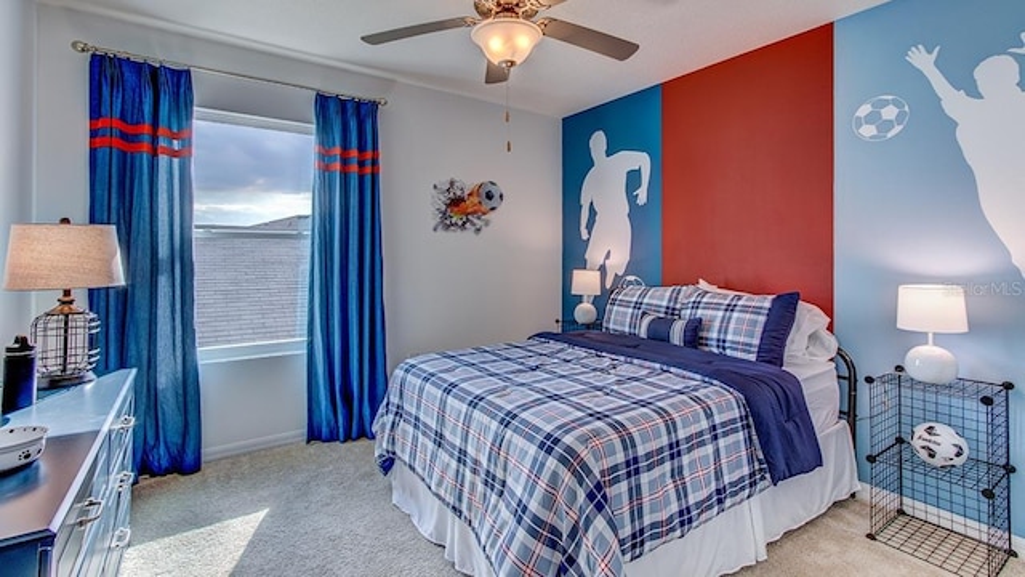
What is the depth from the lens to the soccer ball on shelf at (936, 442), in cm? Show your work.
Edges: (910, 444), (967, 444)
True span across the line of sight ~ 26.7 cm
Apparent span = 967 - 910 = 57 px
Focal length ~ 490 px
Distance from the camera = focal length * true span / apparent span = 490 * 26.7 / 57 = 229.5 cm
